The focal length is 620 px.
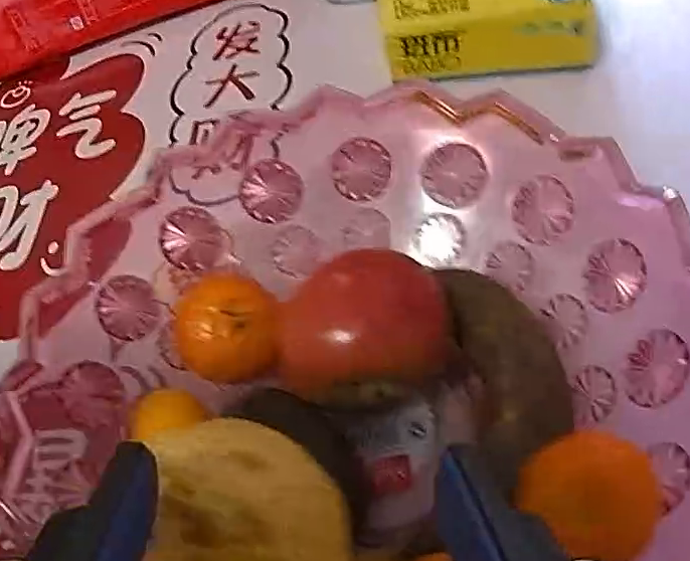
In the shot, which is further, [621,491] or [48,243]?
[48,243]

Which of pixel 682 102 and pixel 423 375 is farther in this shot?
pixel 682 102

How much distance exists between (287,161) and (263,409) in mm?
120

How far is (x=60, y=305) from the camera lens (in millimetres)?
236

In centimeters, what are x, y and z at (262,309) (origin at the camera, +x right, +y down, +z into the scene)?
(-3.2, 1.1, 23.9)

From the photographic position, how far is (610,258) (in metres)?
0.231

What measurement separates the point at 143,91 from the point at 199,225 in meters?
0.209

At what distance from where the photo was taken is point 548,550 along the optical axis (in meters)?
0.085

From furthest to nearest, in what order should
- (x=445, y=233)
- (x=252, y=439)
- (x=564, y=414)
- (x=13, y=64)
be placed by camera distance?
(x=13, y=64) → (x=445, y=233) → (x=564, y=414) → (x=252, y=439)

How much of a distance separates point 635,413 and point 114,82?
0.425m

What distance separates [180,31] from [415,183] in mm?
302

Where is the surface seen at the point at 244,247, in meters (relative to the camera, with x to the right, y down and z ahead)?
(-0.046, -0.015, 0.280)

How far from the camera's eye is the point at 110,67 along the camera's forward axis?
45.8 centimetres

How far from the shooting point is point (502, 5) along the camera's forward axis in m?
0.332

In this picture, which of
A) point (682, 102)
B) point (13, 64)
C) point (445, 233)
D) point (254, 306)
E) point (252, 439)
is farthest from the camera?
point (13, 64)

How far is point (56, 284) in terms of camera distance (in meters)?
0.237

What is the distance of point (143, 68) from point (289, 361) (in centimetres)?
32.4

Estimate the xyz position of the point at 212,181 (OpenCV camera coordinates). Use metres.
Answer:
(-0.060, -0.045, 0.274)

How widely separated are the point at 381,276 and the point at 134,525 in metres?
0.139

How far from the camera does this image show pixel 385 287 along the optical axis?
0.217 metres

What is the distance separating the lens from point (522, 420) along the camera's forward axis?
0.660ft

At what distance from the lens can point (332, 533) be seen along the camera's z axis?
13.6 cm

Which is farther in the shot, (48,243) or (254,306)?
(48,243)
